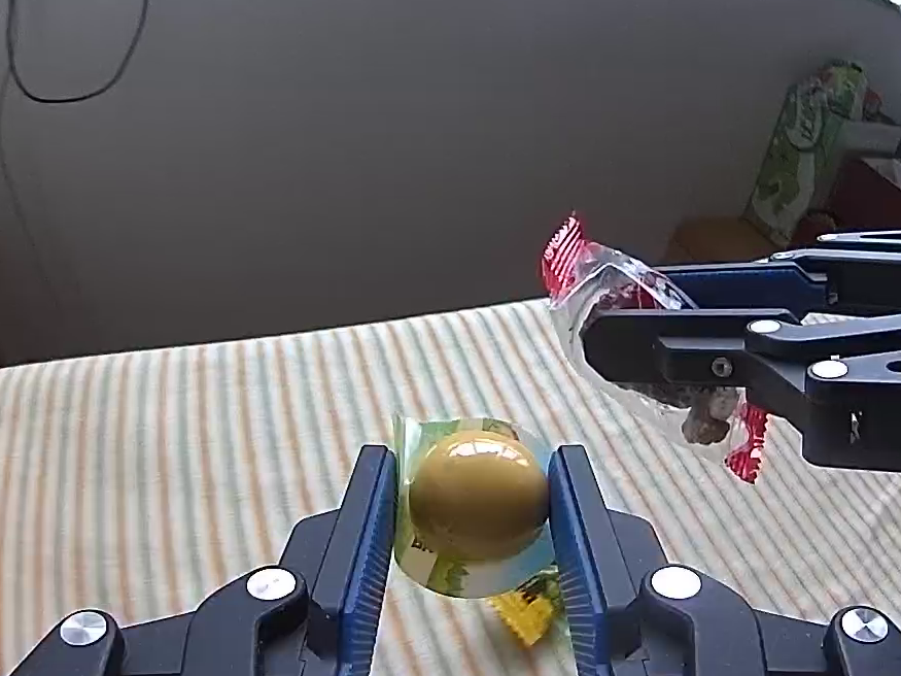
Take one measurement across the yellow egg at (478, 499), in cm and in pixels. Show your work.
Real size ≈ 2.5 cm
Edge pixels: (478, 430), (478, 562)
Size in pixels = 562 - 430 = 132 px
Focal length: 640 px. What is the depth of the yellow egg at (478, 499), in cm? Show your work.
Depth = focal length * real size / size in pixels = 640 * 2.5 / 132 = 12.1 cm
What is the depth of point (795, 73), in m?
0.828
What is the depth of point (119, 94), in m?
0.525
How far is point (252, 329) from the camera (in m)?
0.756
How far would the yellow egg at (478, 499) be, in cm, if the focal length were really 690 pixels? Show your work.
Depth = focal length * real size / size in pixels = 690 * 2.5 / 132 = 13.1 cm
